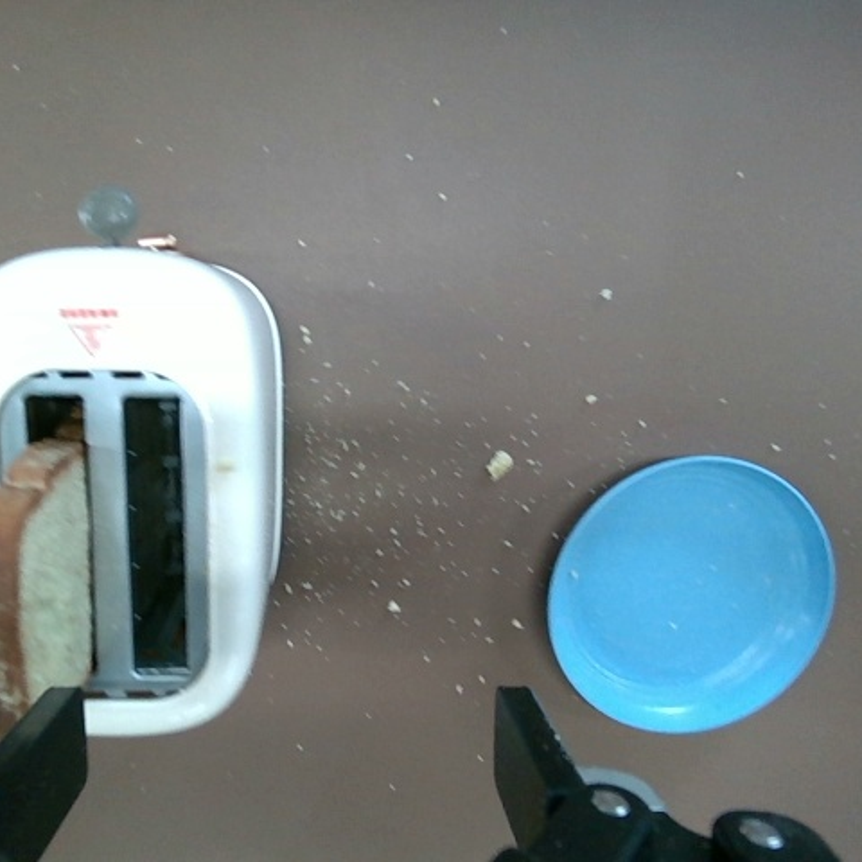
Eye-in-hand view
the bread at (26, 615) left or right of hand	left
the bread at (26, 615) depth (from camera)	0.240 m
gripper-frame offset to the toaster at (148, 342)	left by 0.068 m, up by 0.091 m, forward by 0.131 m
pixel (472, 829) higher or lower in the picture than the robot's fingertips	lower
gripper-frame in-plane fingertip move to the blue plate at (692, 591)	right by 0.259 m, down by 0.073 m
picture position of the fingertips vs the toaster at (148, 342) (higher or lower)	lower
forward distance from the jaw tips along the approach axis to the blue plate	0.315 m
